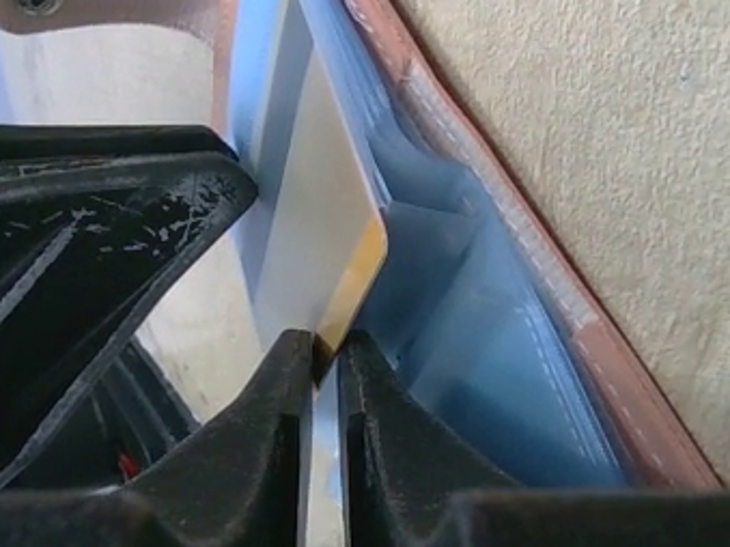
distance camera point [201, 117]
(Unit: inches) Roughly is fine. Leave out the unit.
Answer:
9
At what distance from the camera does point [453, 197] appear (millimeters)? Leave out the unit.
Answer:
113
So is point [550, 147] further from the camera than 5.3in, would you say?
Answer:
No.
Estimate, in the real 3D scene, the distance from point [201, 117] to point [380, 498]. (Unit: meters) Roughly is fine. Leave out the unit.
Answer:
0.16
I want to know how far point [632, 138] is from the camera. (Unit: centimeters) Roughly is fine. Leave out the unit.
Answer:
9
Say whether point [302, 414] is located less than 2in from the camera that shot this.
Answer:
No.
